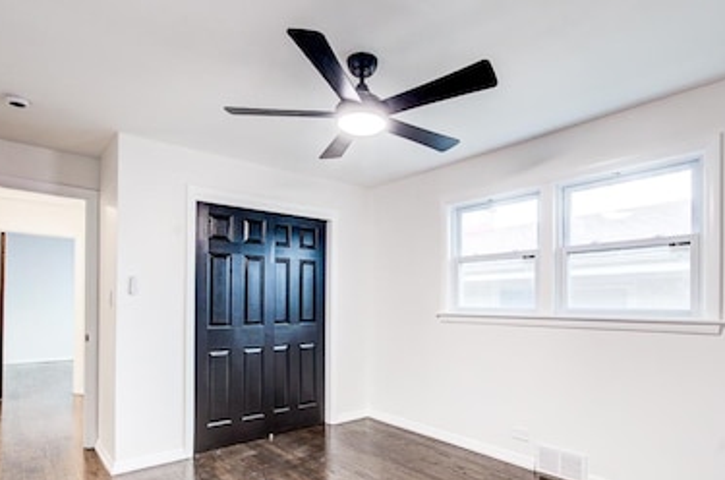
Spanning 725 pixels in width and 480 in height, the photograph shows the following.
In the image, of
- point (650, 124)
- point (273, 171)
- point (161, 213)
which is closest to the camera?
point (650, 124)

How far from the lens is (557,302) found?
3283mm

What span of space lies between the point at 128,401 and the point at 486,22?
3297 millimetres

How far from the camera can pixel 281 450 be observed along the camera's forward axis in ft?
12.0

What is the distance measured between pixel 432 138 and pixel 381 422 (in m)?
3.04

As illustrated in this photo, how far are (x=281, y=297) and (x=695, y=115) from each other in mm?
3324

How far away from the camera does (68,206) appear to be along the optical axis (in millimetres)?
6526

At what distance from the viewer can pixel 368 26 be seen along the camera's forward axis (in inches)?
87.3

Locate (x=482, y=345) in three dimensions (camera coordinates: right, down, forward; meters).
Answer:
(0.99, 0.89, 3.72)

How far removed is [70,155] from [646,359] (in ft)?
14.9

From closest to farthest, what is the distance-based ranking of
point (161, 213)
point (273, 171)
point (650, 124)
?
point (650, 124) < point (161, 213) < point (273, 171)

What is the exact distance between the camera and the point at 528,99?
2932mm

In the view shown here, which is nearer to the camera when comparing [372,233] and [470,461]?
[470,461]

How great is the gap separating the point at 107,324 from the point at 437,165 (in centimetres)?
305

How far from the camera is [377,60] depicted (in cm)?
249

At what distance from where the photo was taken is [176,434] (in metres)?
3.48

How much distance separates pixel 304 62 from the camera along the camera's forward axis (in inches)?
98.8

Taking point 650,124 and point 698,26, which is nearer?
point 698,26

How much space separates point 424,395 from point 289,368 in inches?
51.2

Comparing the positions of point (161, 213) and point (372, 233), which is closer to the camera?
point (161, 213)

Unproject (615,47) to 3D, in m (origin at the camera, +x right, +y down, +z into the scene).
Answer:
(1.24, -0.91, 2.38)

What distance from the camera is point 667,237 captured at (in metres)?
2.82

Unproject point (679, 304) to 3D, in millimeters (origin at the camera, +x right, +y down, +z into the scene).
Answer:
(1919, 408, 2726)
